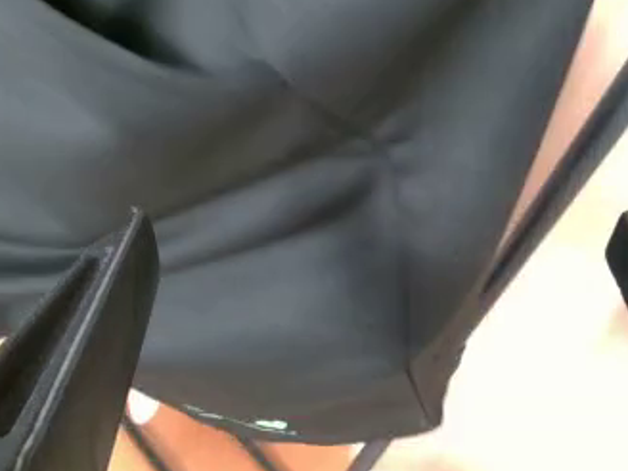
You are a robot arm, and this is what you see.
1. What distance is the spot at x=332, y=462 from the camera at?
Seen from the camera, the spot at x=332, y=462 lies at a depth of 1.211 m.
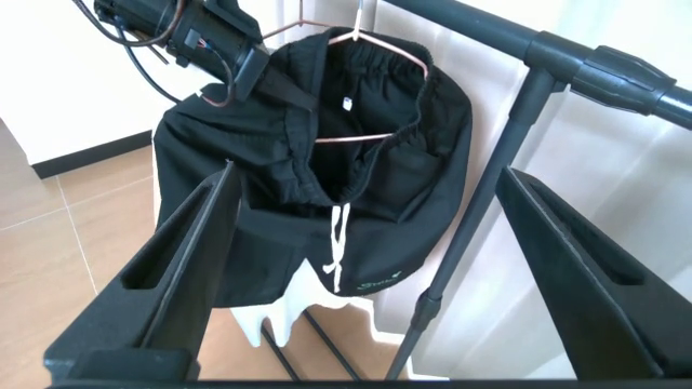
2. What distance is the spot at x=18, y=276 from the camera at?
Seen from the camera, the spot at x=18, y=276 lies at a depth of 1.393 m.
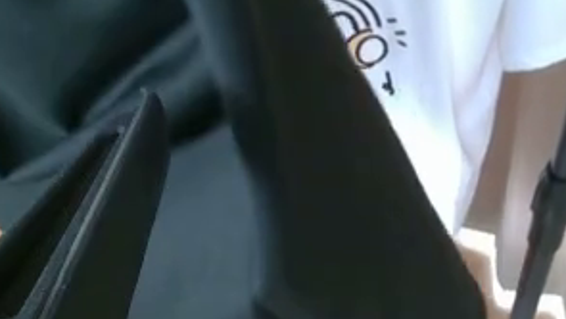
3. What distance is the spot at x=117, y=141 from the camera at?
Seen from the camera, the spot at x=117, y=141 lies at a depth of 0.140 m.
